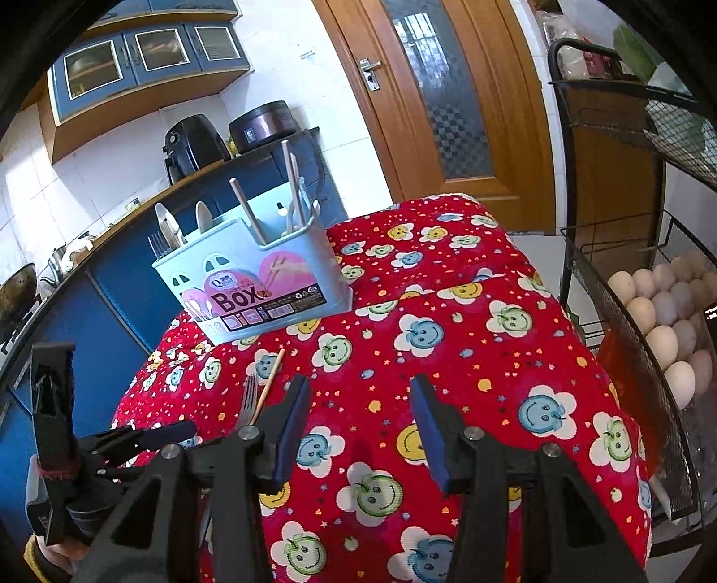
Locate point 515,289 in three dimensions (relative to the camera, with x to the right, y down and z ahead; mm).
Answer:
(134, -19, 210)

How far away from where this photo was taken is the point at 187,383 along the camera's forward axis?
0.892 feet

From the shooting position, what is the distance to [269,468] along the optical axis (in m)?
0.066

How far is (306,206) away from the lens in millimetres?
236

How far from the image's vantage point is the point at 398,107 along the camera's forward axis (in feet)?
3.373

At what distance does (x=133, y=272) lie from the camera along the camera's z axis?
0.533 metres

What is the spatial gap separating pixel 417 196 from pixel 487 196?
370mm

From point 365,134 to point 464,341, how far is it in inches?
52.97

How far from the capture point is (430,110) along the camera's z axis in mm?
993

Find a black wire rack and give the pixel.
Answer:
(624, 317)

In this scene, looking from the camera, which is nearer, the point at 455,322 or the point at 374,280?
the point at 455,322

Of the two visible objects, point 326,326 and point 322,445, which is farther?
point 326,326

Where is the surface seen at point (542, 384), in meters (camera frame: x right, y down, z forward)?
(0.114, 0.045, 0.140)

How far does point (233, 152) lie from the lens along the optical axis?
1179 millimetres

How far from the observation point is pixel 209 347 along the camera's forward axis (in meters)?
0.340

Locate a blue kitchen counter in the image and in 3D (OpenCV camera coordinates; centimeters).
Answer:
(148, 251), at (-57.0, -16.2, 57.0)

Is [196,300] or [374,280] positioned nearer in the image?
[196,300]

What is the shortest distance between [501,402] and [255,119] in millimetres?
1367

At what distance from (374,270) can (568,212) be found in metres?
0.295

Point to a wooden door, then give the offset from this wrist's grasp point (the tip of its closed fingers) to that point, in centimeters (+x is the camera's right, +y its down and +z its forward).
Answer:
(435, 99), offset (34.6, -100.8, 81.8)

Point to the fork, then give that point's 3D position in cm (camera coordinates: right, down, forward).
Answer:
(248,402), at (-10.0, 8.1, 22.3)

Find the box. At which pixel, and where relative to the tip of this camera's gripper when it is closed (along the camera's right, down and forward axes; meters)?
(256, 283), offset (-0.099, -0.063, 0.117)
